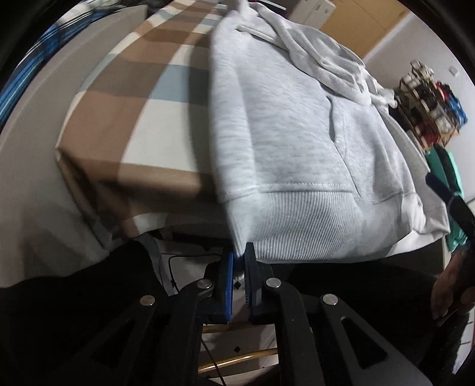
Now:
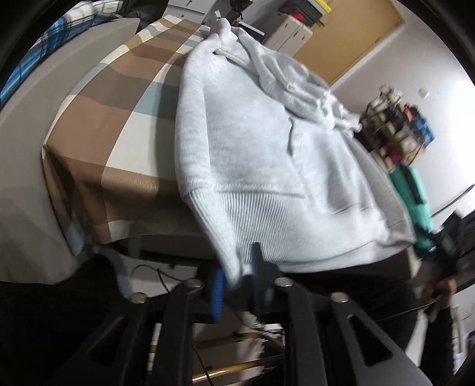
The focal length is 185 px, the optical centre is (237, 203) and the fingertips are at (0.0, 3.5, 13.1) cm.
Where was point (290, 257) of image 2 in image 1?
[338, 255]
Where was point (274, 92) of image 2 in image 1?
[308, 67]
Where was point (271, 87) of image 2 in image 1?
[304, 63]
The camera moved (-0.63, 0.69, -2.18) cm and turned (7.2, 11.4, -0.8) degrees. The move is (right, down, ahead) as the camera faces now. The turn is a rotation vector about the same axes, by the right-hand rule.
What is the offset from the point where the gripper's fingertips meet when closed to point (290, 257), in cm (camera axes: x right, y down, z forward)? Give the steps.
In image 1: (338, 255)
Lens distortion: large, but it has little effect on this depth
Corrected for the turn = (338, 255) rotated by (-7.2, -11.4, 0.8) degrees = (297, 277)
Disparity in y = 277 - 257 = 20 px
Pixels from centre = 277 - 203 = 74 px
Depth = (focal length * move down - pixels from centre * move ahead) / disparity = (185 * 0.69 - 74 * (-2.18)) / 20 = (127.65 - (-161.32)) / 20 = 288.97 / 20 = 14.4 cm
Right of the camera ~ 4.4 cm
Down from the camera ~ 4.5 cm
From the fingertips = (right, down, depth) - fingertips = (4.4, 4.5, 14.4) - (0.0, 3.5, 13.1) = (4.4, 1.0, 1.3) cm
Between the fingers? maybe
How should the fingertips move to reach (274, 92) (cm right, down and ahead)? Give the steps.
In image 1: (308, 67)
Lens distortion: too large to triangulate
Depth by eye ~ 24.4 cm
Right of the camera ~ 5.8 cm
Down from the camera ~ -17.1 cm
From the fingertips = (right, down, depth) - fingertips = (5.8, -17.1, 24.4) - (0.0, 3.5, 13.1) = (5.8, -20.6, 11.3) cm
Between the fingers? no
